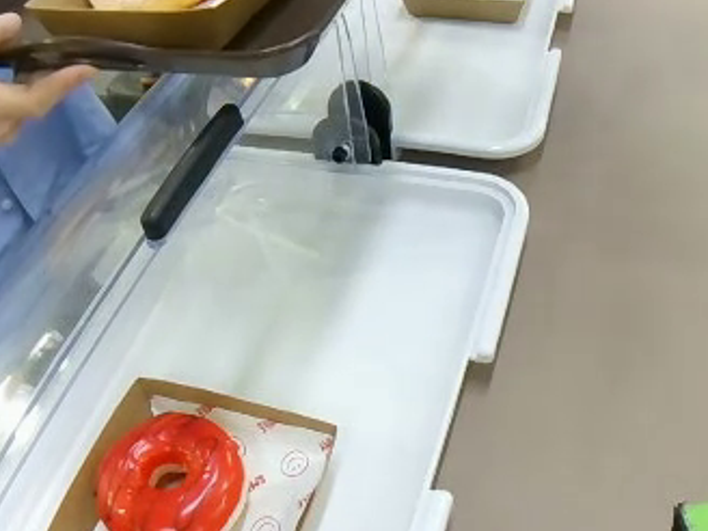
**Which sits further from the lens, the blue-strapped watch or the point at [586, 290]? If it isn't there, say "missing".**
missing

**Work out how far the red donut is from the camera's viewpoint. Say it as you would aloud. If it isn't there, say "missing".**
Four hundred forty-four millimetres

